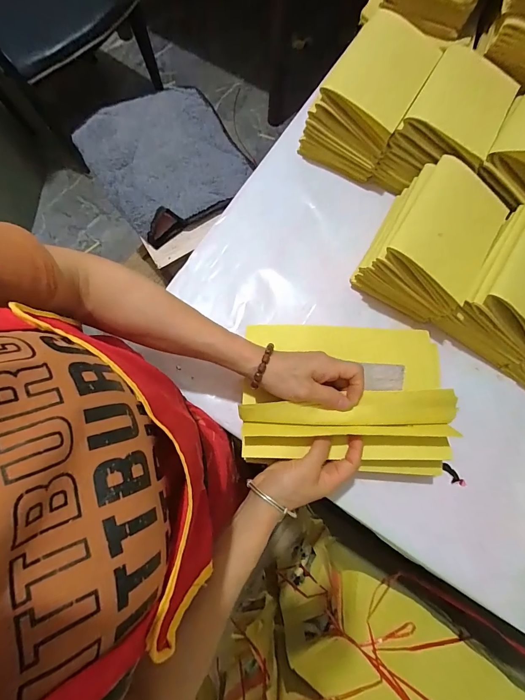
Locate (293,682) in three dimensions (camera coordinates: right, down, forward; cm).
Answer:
(5.8, 63.3, 63.8)

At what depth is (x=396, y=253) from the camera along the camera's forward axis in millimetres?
382

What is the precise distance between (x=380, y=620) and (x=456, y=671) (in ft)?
0.486

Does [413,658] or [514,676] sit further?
[514,676]

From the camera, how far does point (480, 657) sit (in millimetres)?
630

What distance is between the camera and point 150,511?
0.182 meters

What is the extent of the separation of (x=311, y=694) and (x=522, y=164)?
36.04 inches

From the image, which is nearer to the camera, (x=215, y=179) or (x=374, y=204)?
(x=374, y=204)

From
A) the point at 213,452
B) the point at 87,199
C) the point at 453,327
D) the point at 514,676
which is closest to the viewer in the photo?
the point at 213,452

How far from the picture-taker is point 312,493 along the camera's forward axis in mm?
338

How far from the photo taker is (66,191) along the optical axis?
152.7 cm

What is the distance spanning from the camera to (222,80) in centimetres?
178.6

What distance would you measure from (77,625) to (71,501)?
0.161 feet

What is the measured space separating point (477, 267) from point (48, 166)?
2167 mm

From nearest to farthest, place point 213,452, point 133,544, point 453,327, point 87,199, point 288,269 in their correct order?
point 133,544
point 213,452
point 453,327
point 288,269
point 87,199

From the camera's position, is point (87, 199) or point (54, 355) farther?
point (87, 199)

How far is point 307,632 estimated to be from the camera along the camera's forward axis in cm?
71.5

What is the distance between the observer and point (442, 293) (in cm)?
39.3

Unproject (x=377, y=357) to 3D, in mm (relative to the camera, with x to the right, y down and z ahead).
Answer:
(141, 10, 409)

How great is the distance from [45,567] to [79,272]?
0.233 meters

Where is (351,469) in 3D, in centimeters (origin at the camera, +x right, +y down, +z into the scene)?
(9.3, 12.4, 34.9)

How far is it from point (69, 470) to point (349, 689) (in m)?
0.771

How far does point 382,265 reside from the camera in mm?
410
